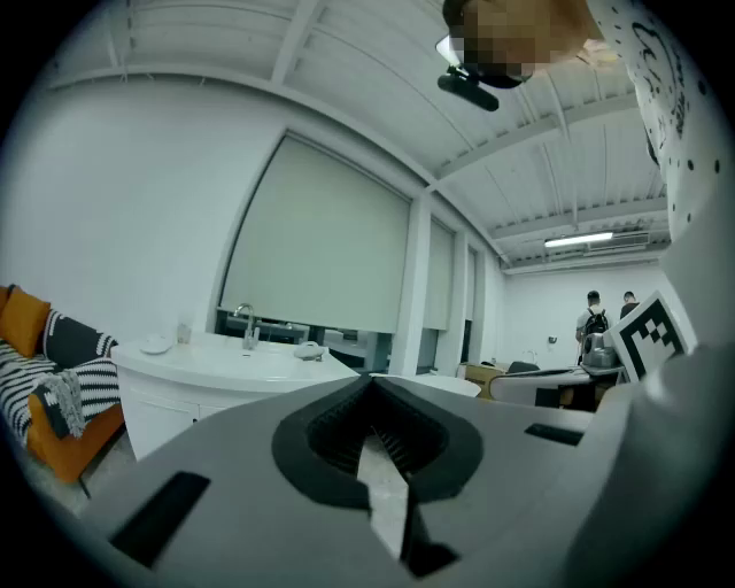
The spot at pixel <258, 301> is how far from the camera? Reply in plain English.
Relative to the camera, the spot at pixel <258, 301> sits at a depth of 1.04 meters.
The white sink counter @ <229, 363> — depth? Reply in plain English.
The camera sees the white sink counter @ <229, 363> at a depth of 0.61 meters.
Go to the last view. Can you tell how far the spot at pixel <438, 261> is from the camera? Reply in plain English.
The spot at pixel <438, 261> is at a depth of 2.11 meters.
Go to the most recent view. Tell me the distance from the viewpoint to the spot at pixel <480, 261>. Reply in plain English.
The depth of the spot at pixel <480, 261> is 2.66 meters.
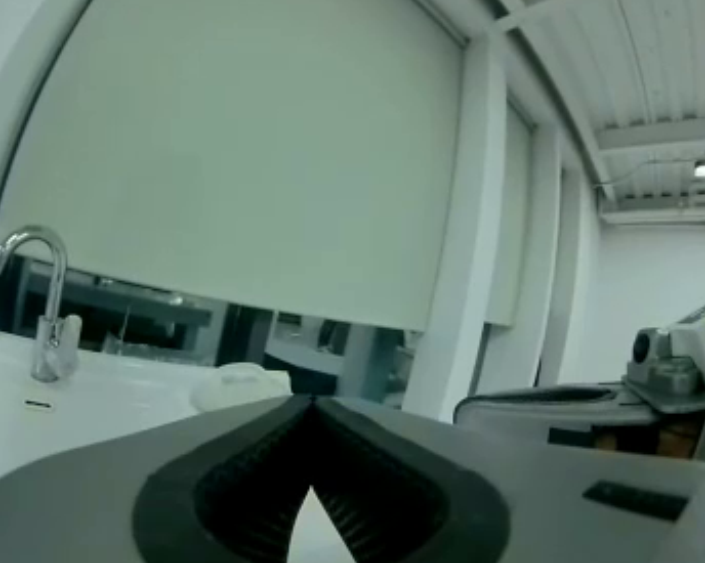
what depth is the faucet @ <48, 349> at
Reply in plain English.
The scene depth at the faucet @ <48, 349> is 0.33 meters.
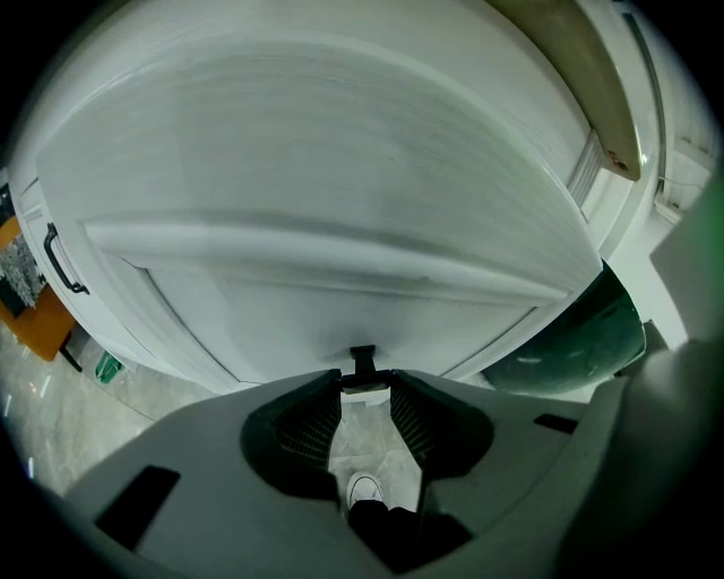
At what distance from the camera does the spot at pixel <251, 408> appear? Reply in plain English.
The distance from the camera to the spot at pixel <251, 408> is 0.05 meters.
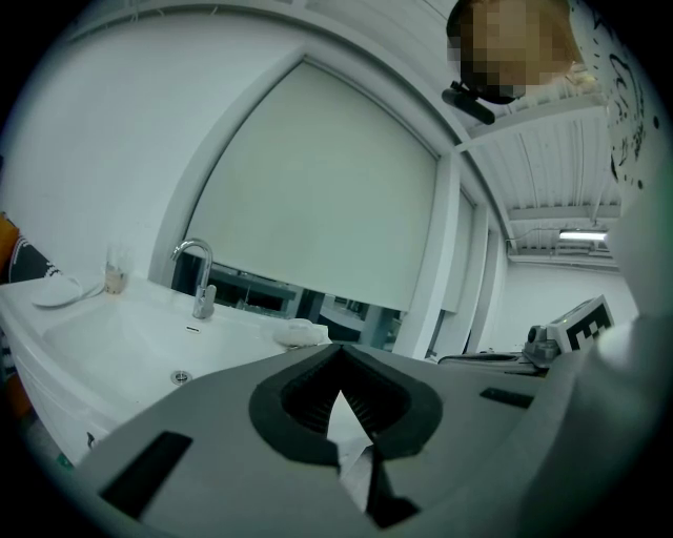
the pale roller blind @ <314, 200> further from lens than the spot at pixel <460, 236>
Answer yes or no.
No
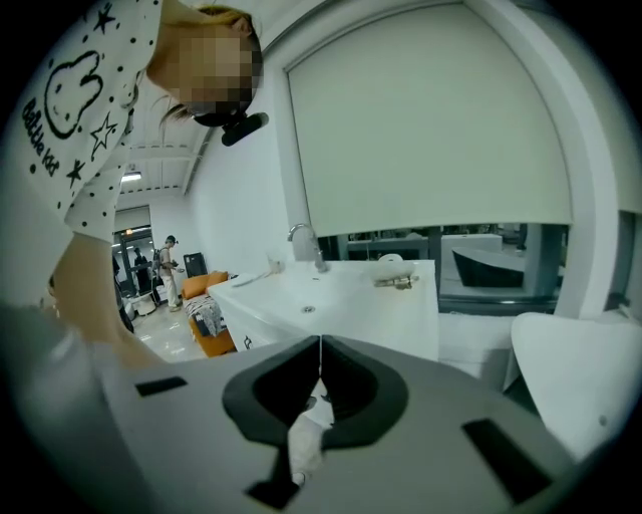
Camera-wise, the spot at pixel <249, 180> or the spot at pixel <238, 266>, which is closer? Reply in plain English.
Looking at the spot at pixel <249, 180> and the spot at pixel <238, 266>, what sits nearer the lens is the spot at pixel <249, 180>.
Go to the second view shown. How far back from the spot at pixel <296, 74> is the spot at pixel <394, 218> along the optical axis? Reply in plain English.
The distance from the camera to the spot at pixel <394, 218> exceeds that to the spot at pixel <296, 74> by 0.34 meters.
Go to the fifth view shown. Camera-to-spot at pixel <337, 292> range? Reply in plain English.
The spot at pixel <337, 292> lies at roughly 0.55 meters from the camera.
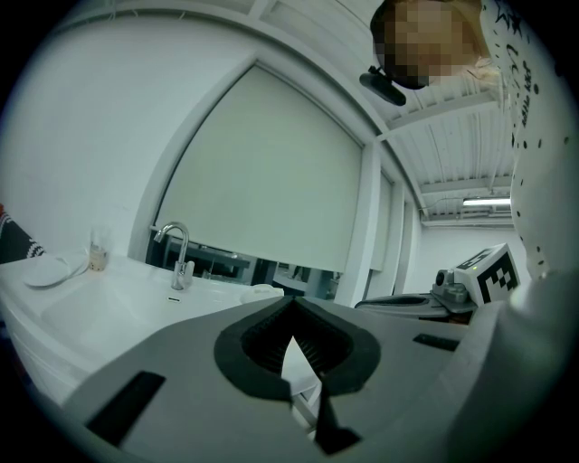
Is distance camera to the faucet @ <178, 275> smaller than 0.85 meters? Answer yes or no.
Yes
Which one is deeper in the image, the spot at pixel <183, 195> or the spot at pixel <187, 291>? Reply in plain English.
As for the spot at pixel <187, 291> and the spot at pixel <183, 195>, the farther away is the spot at pixel <183, 195>.
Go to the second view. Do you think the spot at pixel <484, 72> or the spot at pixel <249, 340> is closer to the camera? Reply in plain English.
Of the spot at pixel <484, 72> and the spot at pixel <249, 340>, the camera is closer to the spot at pixel <249, 340>.
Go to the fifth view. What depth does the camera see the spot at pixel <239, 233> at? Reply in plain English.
The spot at pixel <239, 233> appears at a camera distance of 1.34 meters.
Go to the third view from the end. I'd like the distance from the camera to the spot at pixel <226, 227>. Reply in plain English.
The spot at pixel <226, 227> lies at roughly 0.62 meters from the camera.
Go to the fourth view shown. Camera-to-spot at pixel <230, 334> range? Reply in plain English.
The camera is separated from the spot at pixel <230, 334> by 0.42 meters.
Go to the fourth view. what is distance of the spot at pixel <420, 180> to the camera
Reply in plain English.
The spot at pixel <420, 180> is at a depth of 1.14 meters.
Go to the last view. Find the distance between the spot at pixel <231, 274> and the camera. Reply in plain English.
From the look of it, the spot at pixel <231, 274> is 1.21 meters from the camera.
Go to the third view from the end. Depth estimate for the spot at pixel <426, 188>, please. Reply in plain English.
Looking through the camera, the spot at pixel <426, 188> is about 1.18 meters away.
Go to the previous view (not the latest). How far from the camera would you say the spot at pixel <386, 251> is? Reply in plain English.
The spot at pixel <386, 251> sits 1.27 meters from the camera.
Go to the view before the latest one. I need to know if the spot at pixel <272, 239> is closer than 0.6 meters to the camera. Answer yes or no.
No
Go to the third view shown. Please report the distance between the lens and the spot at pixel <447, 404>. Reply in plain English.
The depth of the spot at pixel <447, 404> is 0.05 meters.
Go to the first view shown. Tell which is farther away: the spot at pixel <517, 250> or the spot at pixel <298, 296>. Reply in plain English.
Of the spot at pixel <517, 250> and the spot at pixel <298, 296>, the more distant from the viewpoint is the spot at pixel <517, 250>.
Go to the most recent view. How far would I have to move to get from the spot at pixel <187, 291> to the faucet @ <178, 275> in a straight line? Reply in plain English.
The spot at pixel <187, 291> and the faucet @ <178, 275> sit about 0.08 meters from each other.
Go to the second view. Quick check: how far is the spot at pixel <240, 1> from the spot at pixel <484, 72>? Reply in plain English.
A string stretched from the spot at pixel <240, 1> to the spot at pixel <484, 72> would measure 1.22 meters.
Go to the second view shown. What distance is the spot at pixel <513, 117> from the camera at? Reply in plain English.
The estimated depth of the spot at pixel <513, 117> from the camera is 1.79 meters.
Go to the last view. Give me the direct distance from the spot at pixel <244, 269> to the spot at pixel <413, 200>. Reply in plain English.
As the crow flies, the spot at pixel <244, 269> to the spot at pixel <413, 200> is 3.14 meters.
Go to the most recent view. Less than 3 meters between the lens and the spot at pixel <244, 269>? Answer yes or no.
Yes
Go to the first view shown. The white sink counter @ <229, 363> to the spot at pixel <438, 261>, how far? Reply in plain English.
A string stretched from the white sink counter @ <229, 363> to the spot at pixel <438, 261> would measure 2.24 meters.
